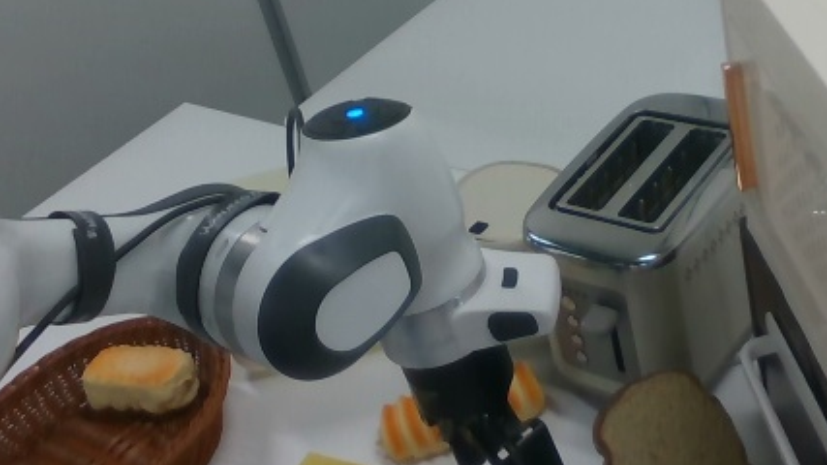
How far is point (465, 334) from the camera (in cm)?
76.5
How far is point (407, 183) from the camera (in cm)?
71.3
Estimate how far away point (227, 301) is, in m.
0.686
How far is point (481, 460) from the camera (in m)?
0.932
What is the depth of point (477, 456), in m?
0.929
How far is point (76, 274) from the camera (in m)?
0.686
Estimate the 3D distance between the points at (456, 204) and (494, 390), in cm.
14.5
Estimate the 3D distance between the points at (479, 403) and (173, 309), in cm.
21.6
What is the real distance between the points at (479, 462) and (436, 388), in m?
0.161
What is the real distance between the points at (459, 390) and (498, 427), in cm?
4.5
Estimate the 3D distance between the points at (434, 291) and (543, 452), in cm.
14.9
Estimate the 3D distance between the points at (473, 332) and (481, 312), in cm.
1.5
